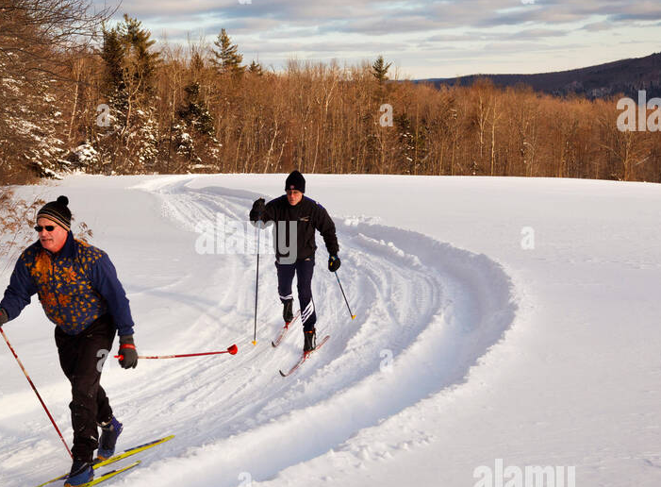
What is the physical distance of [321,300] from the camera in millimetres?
10606

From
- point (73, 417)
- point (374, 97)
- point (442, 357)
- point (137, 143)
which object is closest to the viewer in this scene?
point (73, 417)

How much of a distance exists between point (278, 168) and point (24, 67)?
5667cm

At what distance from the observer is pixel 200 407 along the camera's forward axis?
6.02m

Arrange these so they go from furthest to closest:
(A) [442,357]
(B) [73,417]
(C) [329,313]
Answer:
(C) [329,313] > (A) [442,357] > (B) [73,417]

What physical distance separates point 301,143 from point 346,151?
5.63m

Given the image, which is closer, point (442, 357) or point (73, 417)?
point (73, 417)

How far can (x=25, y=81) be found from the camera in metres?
16.4

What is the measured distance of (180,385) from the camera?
6.62 meters

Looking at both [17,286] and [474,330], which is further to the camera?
[474,330]

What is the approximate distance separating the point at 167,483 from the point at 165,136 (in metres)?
59.9

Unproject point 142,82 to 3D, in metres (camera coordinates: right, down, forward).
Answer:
(-15.82, -13.52, 57.12)

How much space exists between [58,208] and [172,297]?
5577 mm

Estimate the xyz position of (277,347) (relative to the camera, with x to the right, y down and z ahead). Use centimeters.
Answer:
(-63, 124, 809)

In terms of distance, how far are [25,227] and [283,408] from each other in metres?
11.9

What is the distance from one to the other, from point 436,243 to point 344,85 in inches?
2690

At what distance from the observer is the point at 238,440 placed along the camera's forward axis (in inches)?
200

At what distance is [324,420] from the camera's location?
5.68 meters

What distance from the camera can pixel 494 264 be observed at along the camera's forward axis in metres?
12.5

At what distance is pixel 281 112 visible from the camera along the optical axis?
238 feet

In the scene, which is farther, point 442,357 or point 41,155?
point 41,155

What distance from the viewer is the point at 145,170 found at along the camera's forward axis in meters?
58.0

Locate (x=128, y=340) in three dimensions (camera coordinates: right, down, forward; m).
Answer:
(-1.45, 0.70, 4.78)
